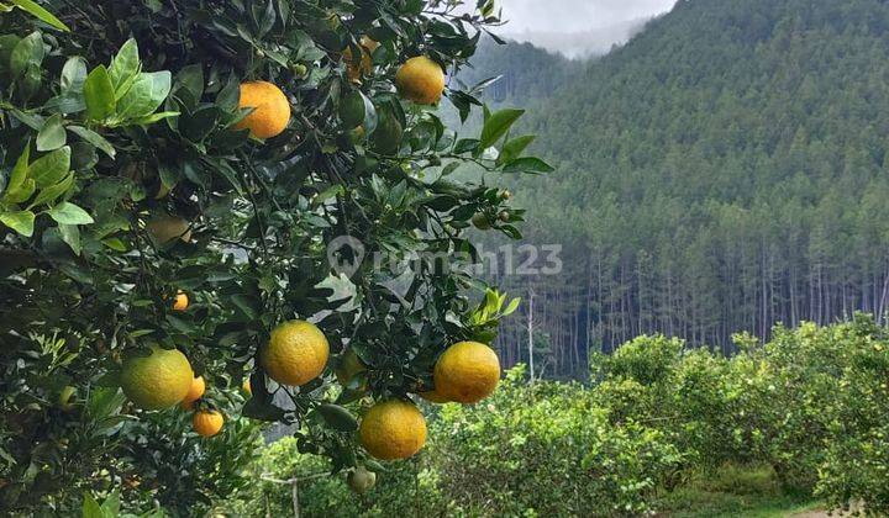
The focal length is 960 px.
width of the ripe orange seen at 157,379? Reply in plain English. About 6.9 cm.
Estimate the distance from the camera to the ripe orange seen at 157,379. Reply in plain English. 106.2 cm from the camera.
